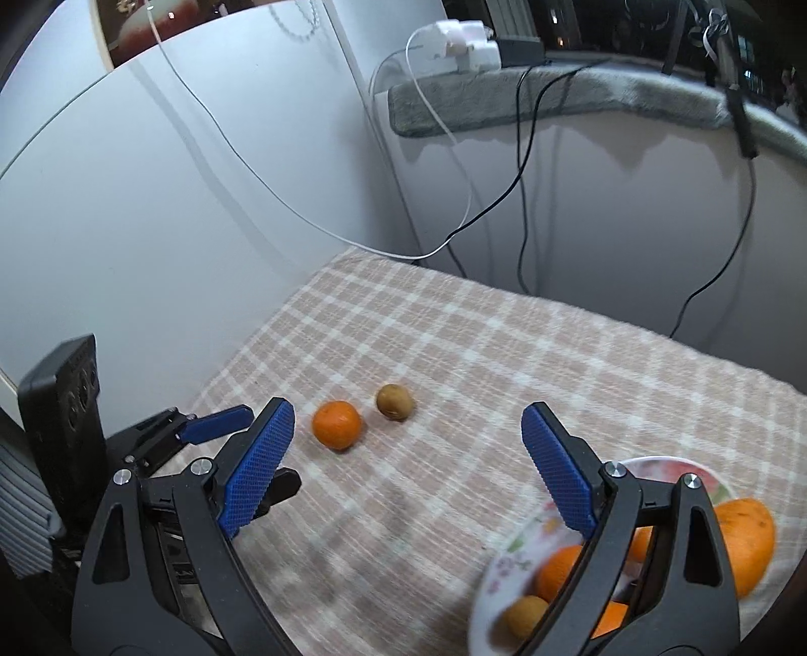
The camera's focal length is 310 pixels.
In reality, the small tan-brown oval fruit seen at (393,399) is 30 mm wide.
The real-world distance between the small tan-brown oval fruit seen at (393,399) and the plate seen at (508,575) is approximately 148 mm.
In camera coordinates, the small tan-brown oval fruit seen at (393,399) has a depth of 227 mm.
